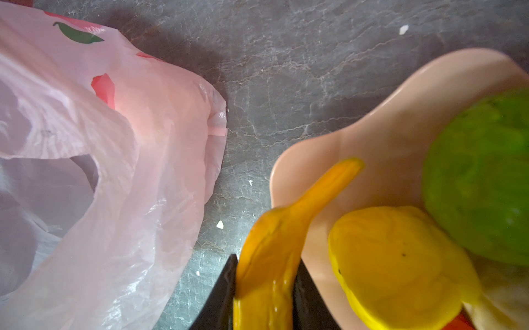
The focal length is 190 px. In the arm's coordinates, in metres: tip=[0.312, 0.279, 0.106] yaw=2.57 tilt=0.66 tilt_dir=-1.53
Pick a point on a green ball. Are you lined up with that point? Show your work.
Green ball: pixel (476, 163)
Spot straight below the gripper: (259, 266)
Offset right in the picture ≈ 0.085 m
Offset up in the picture ≈ 0.047 m
Picture right, in the arm's axes = (cos(yaw), sin(yaw)) = (cos(2.57), sin(2.57)) = (-0.841, 0.541)
Picture up, in the arm's axes = (-sin(yaw), cos(yaw)) = (-0.541, -0.841)
Move = offset right × picture right + offset up × picture up = 0.085 × (-0.841, 0.541) + 0.047 × (-0.541, -0.841) = (-0.097, 0.006) m
Target = tip + move = (0.312, 0.279) + (-0.097, 0.006) = (0.215, 0.285) m
Length of the move = √((-0.097)² + 0.006²) = 0.097 m
Lined up (within 0.02 m)? 0.097 ≥ 0.02, so no
